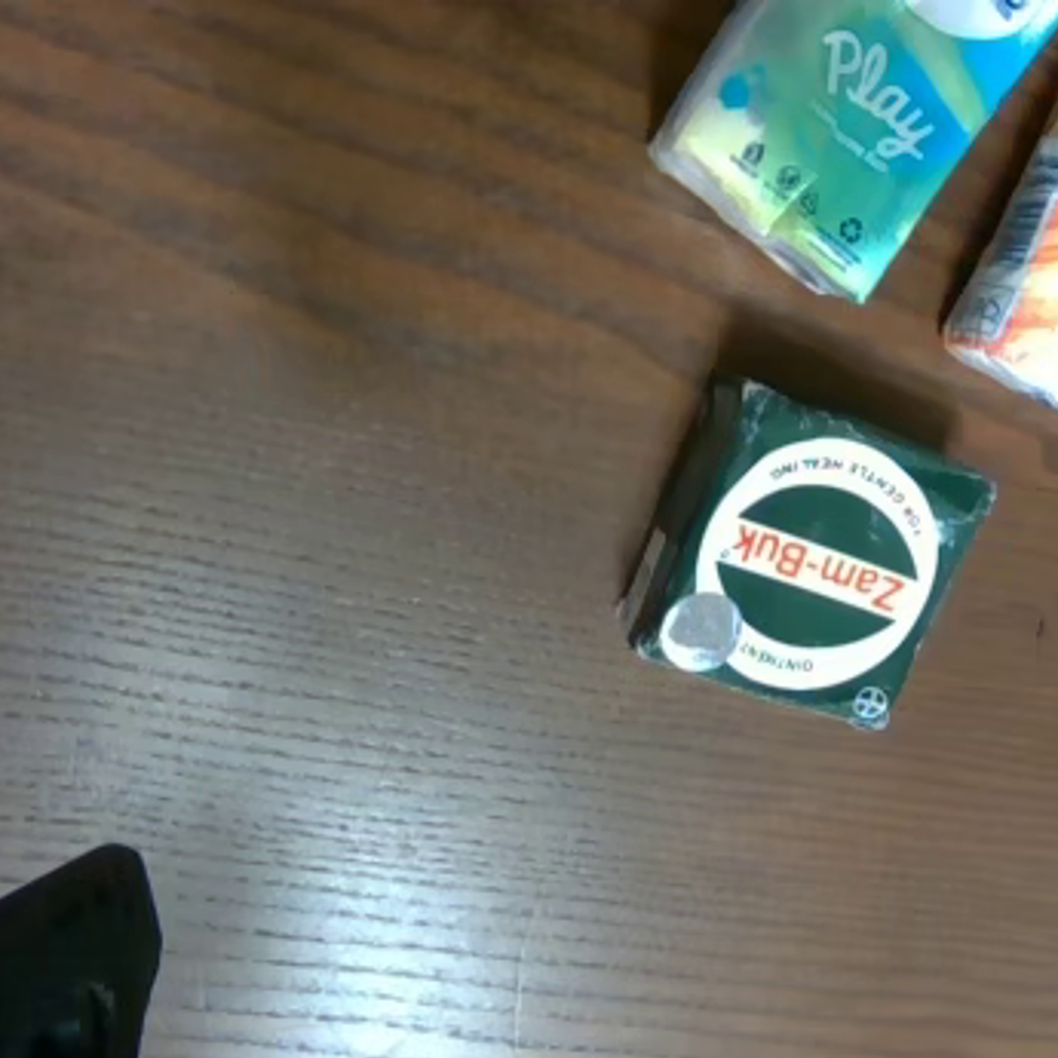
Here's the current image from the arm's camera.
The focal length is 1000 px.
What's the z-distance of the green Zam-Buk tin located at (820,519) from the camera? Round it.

About 21 centimetres.

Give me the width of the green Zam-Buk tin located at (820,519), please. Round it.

About 6 centimetres.

